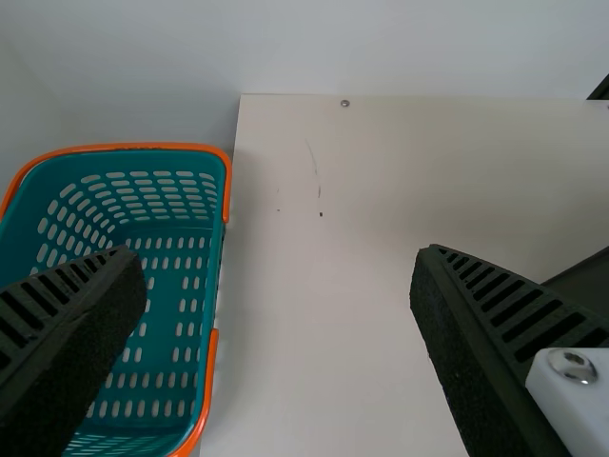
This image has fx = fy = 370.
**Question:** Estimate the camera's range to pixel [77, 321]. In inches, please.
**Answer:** Seen from the camera, pixel [77, 321] lies at a depth of 3 inches.

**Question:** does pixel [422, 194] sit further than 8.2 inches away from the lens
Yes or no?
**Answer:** Yes

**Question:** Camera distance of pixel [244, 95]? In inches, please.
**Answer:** Relative to the camera, pixel [244, 95] sits at a depth of 24 inches.

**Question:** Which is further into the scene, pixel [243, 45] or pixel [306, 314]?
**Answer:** Of pixel [243, 45] and pixel [306, 314], the camera is farther from pixel [243, 45].

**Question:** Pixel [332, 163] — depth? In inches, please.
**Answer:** From the viewpoint of this photo, pixel [332, 163] is 21 inches away.

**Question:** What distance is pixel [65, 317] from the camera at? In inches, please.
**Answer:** The picture puts pixel [65, 317] at a depth of 3 inches.

